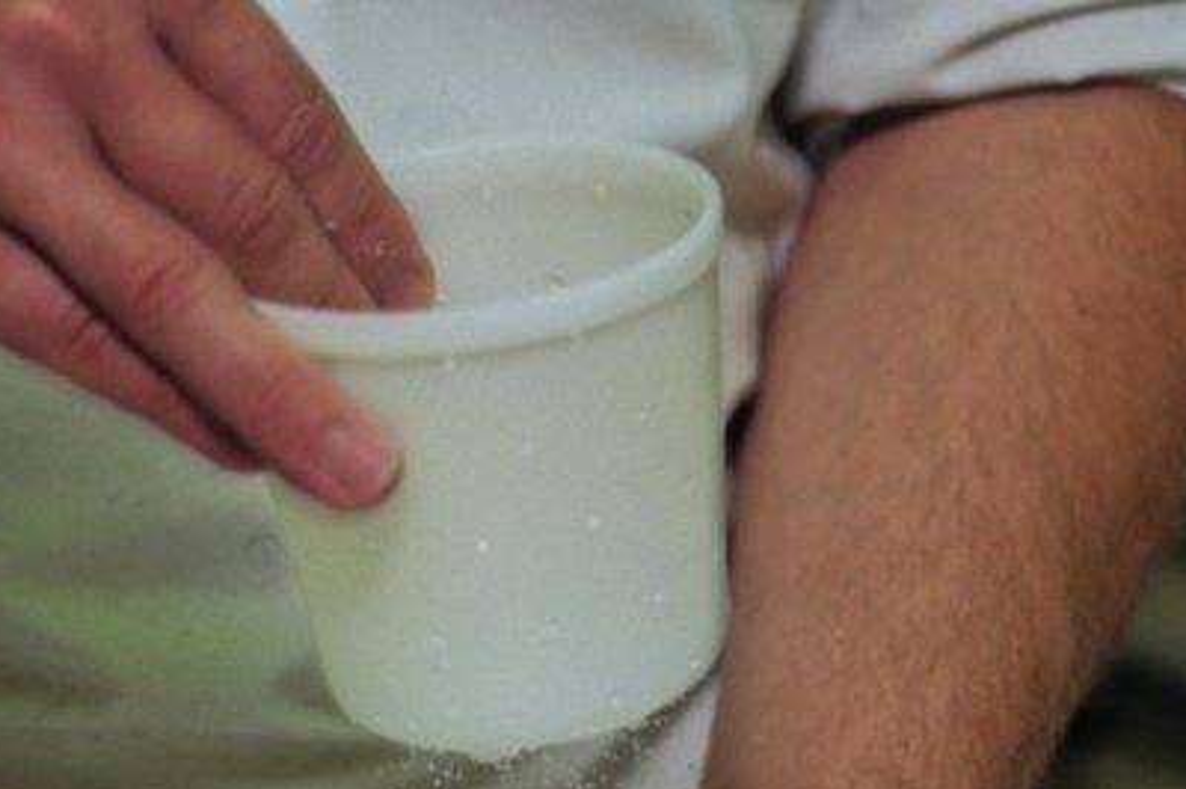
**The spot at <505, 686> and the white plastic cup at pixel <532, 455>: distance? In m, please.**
0.06

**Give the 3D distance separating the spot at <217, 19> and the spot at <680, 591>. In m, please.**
0.18

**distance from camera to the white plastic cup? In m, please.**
1.22

